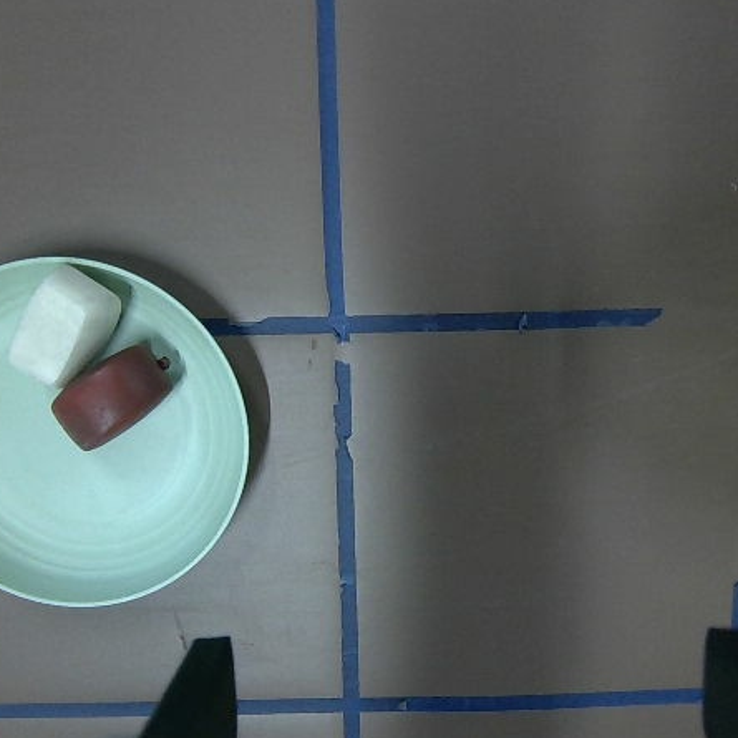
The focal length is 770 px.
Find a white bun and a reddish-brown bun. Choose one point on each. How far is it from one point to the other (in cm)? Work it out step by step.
White bun: at (62, 322), depth ≈ 39.5 cm
Reddish-brown bun: at (111, 398), depth ≈ 40.5 cm
Gap in the image plane ≈ 4.5 cm
Depth gap = 40.5 − 39.5 = 1.0 cm
Distance = √(gap in the image plane² + depth gap²) = √(4.5² + 1.0²) = 4.6 cm
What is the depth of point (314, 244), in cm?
43.5
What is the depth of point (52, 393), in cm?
44.4
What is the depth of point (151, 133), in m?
0.43
